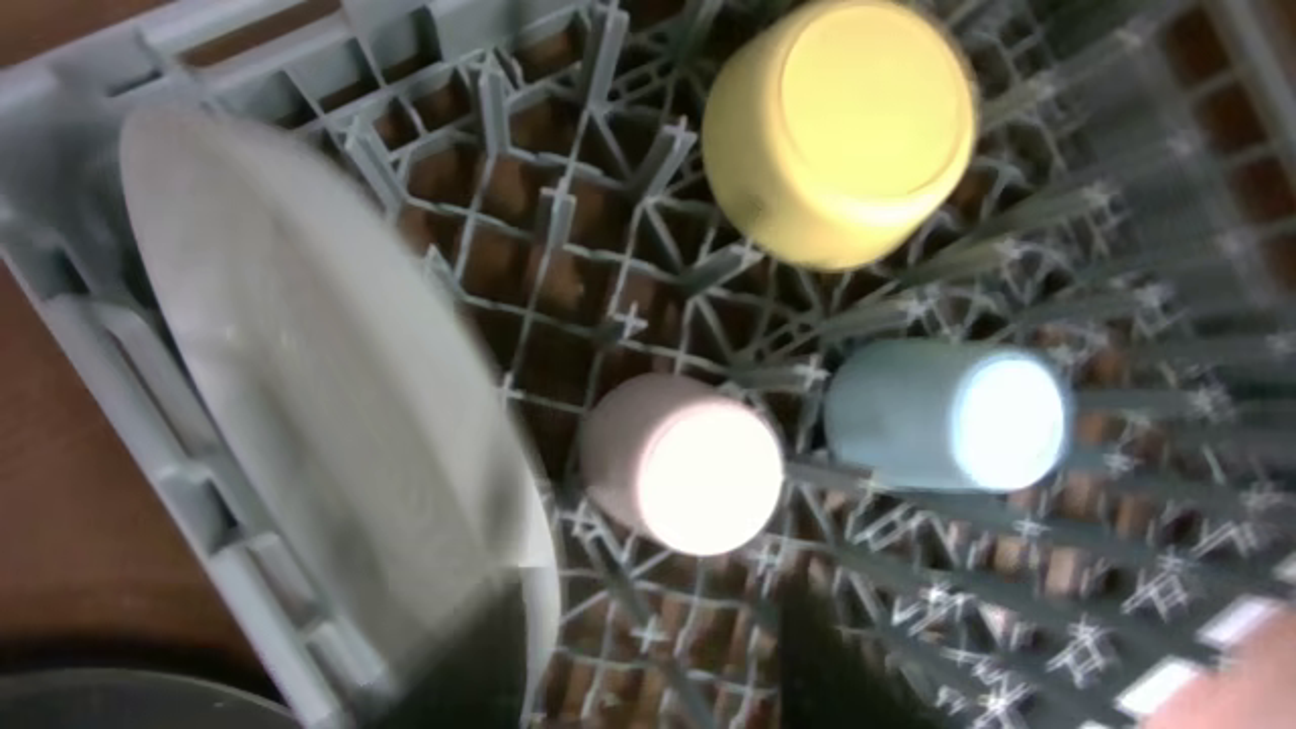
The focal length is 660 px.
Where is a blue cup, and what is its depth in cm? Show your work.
Location: (948, 416)
Endpoints: (945, 490), (954, 342)
Size in pixels = √((954 - 945)² + (490 - 342)²) = 148 px
Actual size ≈ 6.2 cm
Depth = focal length · actual size / size in pixels = 660 · 6.2 / 148 = 27.6 cm
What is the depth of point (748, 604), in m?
0.334
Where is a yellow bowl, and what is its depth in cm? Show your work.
Location: (841, 132)
Endpoints: (752, 40), (928, 216)
Size in pixels = √((928 - 752)² + (216 - 40)²) = 249 px
Actual size ≈ 10.7 cm
Depth = focal length · actual size / size in pixels = 660 · 10.7 / 249 = 28.4 cm
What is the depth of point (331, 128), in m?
0.307
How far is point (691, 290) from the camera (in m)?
0.328
